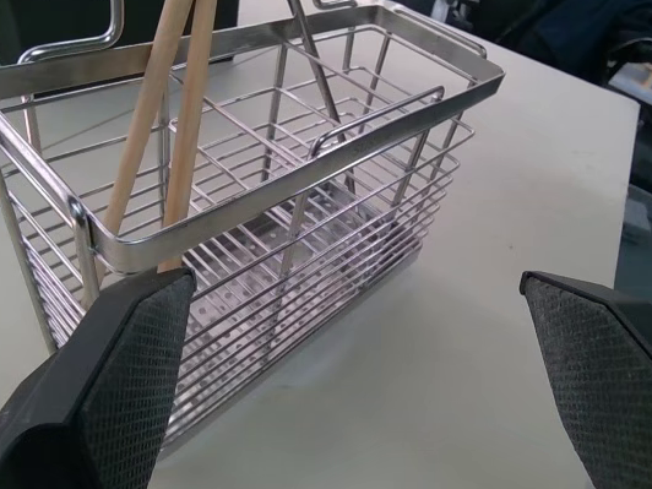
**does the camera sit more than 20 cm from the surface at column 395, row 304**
Yes.

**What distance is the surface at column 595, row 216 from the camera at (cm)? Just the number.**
41.6

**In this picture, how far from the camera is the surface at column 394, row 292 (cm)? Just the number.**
30.3

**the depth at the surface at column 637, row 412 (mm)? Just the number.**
68

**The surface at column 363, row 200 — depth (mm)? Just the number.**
224

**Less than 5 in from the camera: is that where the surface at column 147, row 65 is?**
No.

